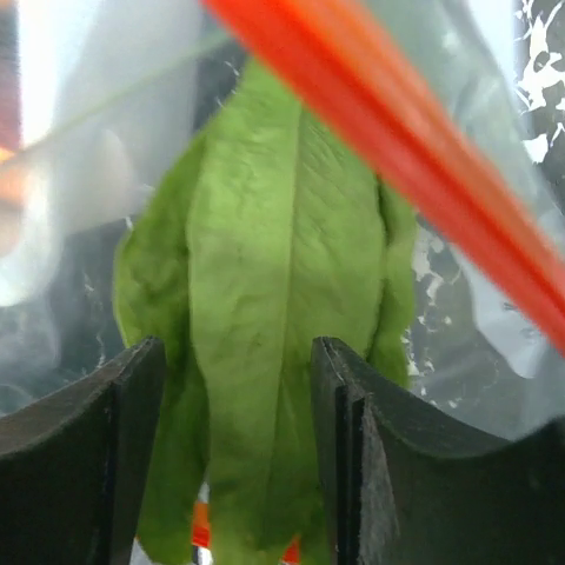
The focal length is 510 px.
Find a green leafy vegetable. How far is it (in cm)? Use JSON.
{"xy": [283, 296], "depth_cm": 15.4}
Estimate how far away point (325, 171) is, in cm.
16.7
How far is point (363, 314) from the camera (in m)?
0.161
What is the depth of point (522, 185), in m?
0.251
